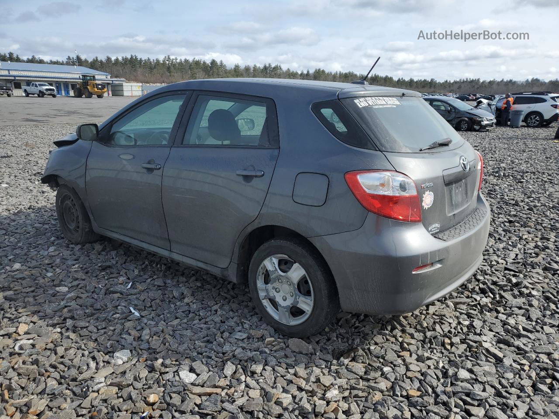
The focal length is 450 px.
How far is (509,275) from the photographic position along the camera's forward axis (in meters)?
4.25

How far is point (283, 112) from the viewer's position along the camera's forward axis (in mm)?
3094

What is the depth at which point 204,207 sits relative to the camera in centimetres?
338

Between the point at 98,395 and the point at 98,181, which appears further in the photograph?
the point at 98,181

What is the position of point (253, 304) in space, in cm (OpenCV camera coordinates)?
(-21, 76, 363)

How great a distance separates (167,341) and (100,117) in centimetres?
2351

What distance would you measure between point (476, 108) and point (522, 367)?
21865 mm

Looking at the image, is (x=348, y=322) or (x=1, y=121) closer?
(x=348, y=322)

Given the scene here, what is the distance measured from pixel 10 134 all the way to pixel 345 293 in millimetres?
15787

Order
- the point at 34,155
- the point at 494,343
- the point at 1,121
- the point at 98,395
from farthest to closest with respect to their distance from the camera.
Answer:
1. the point at 1,121
2. the point at 34,155
3. the point at 494,343
4. the point at 98,395

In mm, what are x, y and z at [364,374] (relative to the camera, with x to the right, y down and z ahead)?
(536, 1040, 2846)

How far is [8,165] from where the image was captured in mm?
9438

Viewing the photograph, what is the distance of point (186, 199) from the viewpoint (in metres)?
3.48

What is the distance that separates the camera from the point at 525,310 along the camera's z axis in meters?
3.62

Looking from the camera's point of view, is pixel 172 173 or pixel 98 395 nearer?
pixel 98 395

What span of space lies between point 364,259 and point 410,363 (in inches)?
33.5

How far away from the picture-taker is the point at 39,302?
144 inches

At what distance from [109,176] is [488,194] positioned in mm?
6018

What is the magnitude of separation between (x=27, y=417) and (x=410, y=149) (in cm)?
270

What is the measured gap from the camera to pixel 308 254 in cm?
289

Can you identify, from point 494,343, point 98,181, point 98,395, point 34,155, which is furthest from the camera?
point 34,155

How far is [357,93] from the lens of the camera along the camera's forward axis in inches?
119

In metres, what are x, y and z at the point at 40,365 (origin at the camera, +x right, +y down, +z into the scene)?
(-1.51, 0.99, 2.86)
